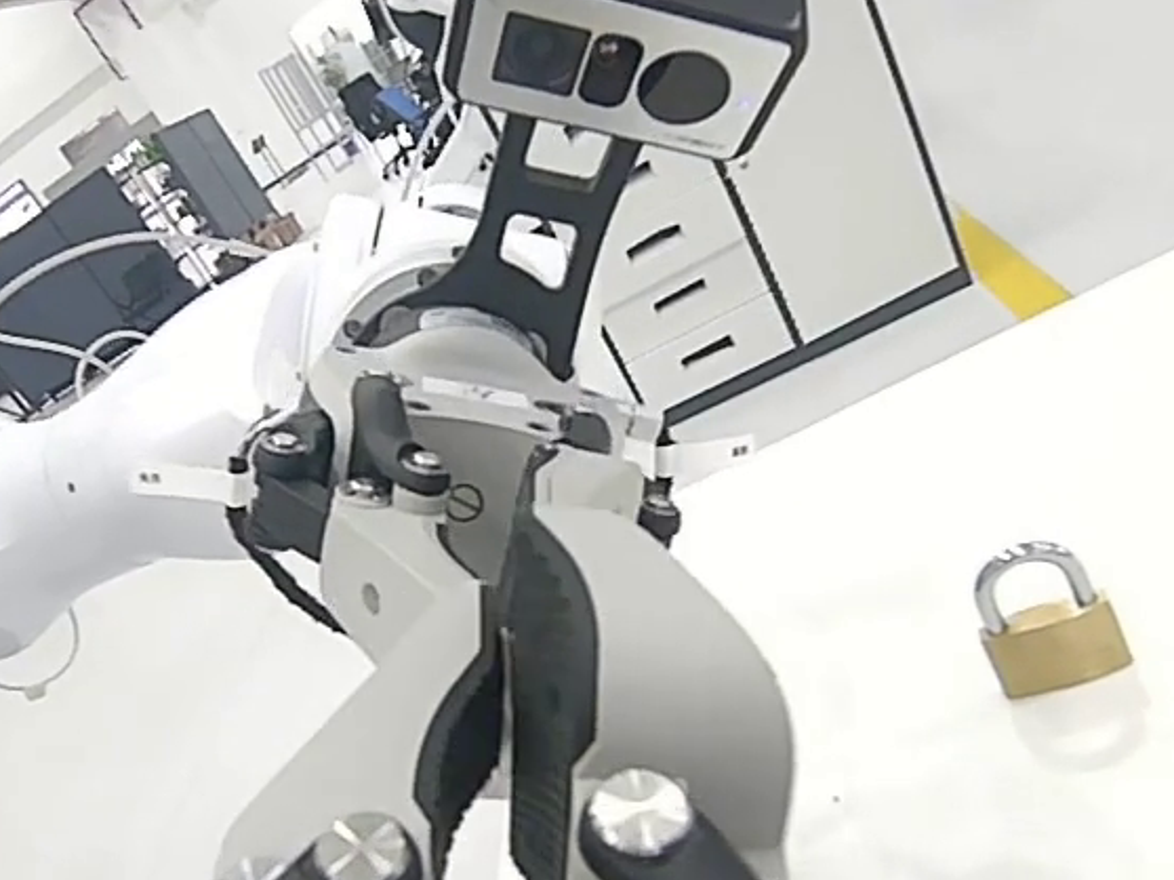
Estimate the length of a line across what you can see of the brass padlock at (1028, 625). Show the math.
True size: about 4.3 cm
Edge pixels: (983, 646), (1098, 594)
Size in pixels = sqrt((1098 - 983)^2 + (646 - 594)^2) = 126 px
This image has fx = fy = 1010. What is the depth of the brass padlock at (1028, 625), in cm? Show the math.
Distance = focal length * true size / size in pixels = 1010 * 4.3 / 126 = 34.5 cm
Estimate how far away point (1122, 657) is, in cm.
35.5
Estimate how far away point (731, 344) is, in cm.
224.6
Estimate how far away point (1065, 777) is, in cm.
34.1
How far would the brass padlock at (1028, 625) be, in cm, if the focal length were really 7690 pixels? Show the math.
Distance = focal length * true size / size in pixels = 7690 * 4.3 / 126 = 262.4 cm
